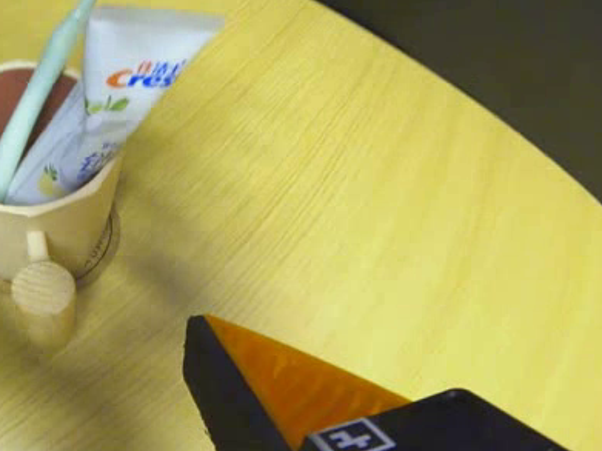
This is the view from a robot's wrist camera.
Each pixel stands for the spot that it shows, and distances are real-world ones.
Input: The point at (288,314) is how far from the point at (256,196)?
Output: 85 mm
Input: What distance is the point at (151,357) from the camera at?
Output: 245 mm
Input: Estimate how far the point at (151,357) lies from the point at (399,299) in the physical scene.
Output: 154 mm
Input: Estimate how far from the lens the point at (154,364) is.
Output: 244 mm
